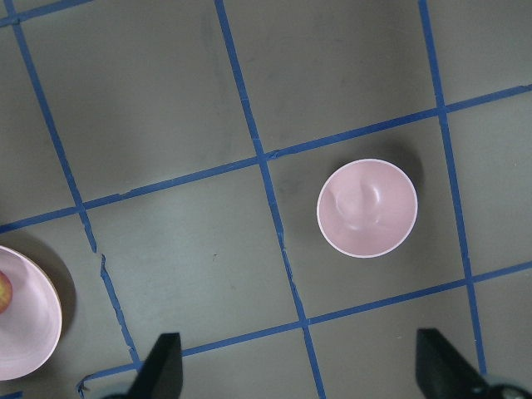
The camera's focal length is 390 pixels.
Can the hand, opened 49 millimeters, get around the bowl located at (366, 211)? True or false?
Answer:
False.
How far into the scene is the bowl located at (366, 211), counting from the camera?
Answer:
~510 millimeters.
